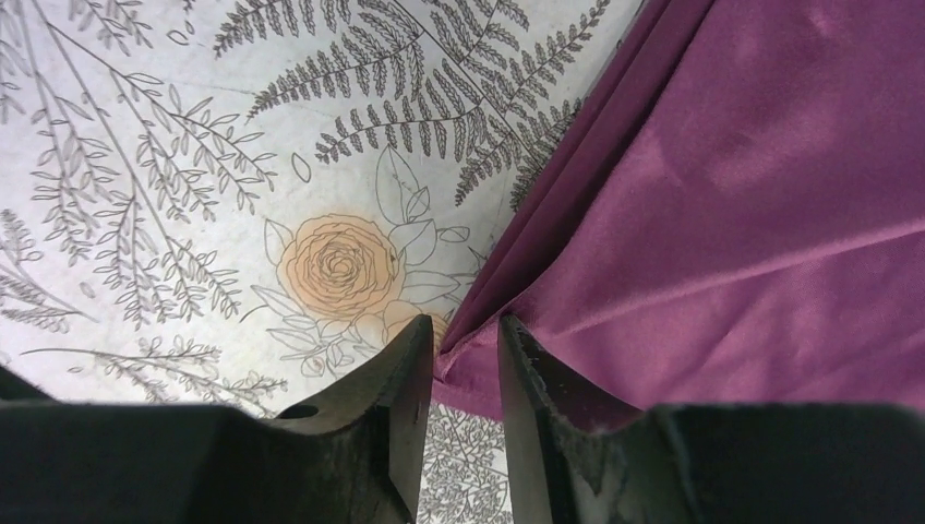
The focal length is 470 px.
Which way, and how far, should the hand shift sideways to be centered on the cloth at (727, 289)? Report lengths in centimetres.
Roughly 9.9 centimetres right for the cloth at (727, 289).
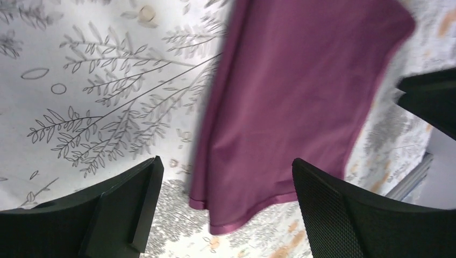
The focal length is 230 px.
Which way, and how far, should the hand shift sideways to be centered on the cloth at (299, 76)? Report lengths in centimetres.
Roughly 6.9 centimetres right for the cloth at (299, 76).
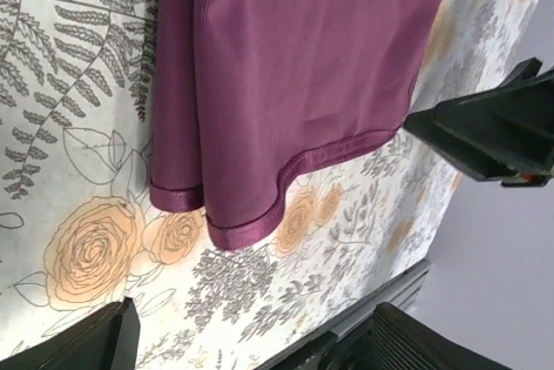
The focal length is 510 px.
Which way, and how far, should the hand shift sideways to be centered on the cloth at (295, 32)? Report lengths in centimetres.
Roughly 1.6 centimetres right for the cloth at (295, 32).
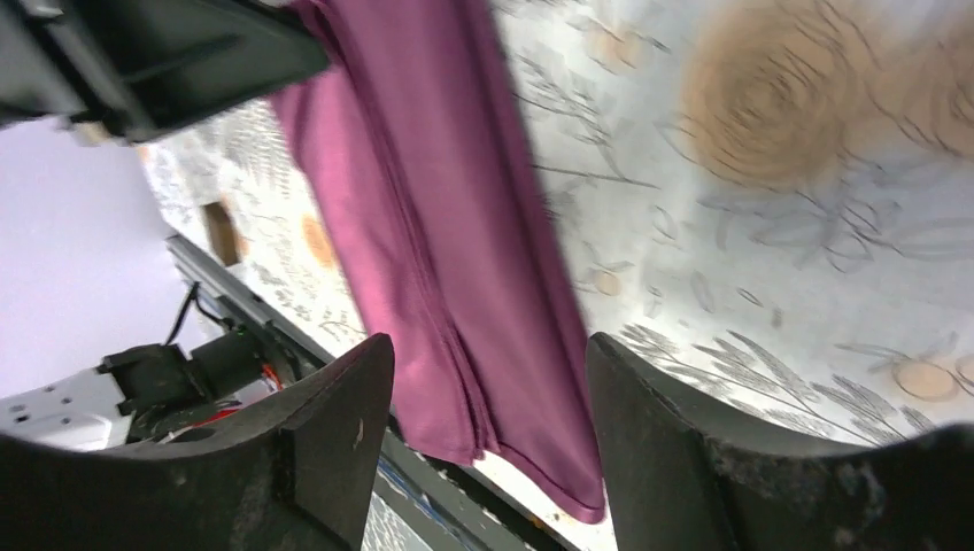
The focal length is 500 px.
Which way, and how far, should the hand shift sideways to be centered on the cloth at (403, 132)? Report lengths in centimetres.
Roughly 3.7 centimetres left for the cloth at (403, 132).
